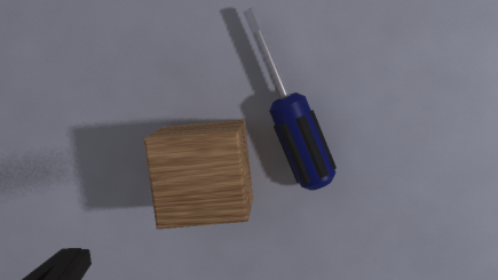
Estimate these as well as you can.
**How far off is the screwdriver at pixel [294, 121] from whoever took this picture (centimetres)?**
24.0

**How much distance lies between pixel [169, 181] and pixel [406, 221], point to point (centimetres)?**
11.6

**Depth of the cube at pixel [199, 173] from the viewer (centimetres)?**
22.6

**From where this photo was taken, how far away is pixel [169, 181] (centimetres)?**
22.7

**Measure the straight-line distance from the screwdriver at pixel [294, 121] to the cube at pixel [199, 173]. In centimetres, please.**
4.8

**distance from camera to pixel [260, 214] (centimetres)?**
26.6

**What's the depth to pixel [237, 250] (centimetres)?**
27.0

